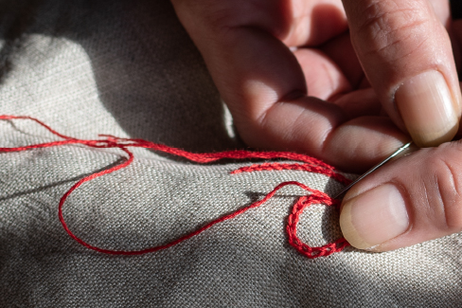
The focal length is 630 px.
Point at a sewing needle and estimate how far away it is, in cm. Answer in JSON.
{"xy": [377, 166], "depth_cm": 16.3}
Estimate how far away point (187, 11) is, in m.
0.203
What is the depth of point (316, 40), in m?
0.229
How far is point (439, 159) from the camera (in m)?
0.156
